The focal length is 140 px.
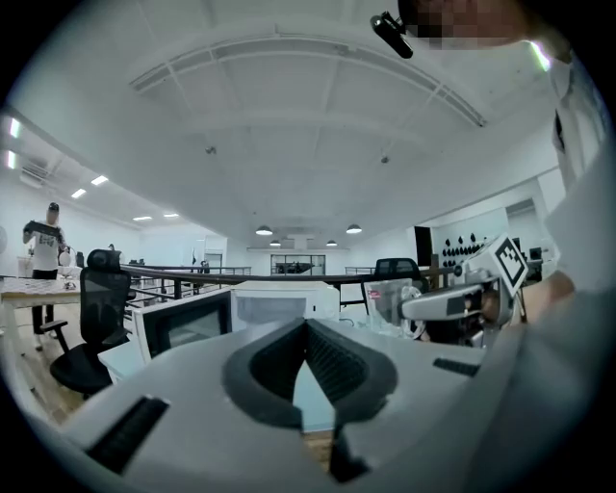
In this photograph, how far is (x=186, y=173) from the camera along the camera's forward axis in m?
2.36

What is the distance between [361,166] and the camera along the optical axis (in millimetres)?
3427

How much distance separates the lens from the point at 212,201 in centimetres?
353.7

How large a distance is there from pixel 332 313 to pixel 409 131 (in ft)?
12.28

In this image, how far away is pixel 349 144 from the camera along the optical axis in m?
2.83

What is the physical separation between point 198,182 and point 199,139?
1037 millimetres

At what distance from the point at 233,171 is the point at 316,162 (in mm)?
2173

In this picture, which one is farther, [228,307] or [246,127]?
[246,127]

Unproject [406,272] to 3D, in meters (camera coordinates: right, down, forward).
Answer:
(0.732, 0.202, 0.951)

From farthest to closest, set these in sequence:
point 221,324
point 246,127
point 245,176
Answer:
point 245,176 → point 246,127 → point 221,324

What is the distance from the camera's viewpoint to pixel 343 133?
253.8 cm

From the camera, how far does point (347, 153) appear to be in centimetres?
307.4

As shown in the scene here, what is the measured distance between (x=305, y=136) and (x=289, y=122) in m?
0.51

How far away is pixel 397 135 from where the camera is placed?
2.36m

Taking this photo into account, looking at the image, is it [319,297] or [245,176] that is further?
[245,176]

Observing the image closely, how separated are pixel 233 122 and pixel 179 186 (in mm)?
1672

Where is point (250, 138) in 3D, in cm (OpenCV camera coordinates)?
(-118.7, -223.6, 249.0)

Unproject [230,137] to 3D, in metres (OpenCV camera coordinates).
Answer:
(-1.574, -2.212, 2.336)

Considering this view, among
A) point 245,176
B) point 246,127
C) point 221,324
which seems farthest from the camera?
point 245,176

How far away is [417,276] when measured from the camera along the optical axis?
3.012 feet

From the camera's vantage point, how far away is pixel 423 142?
7.744 feet

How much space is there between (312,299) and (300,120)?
300.9cm
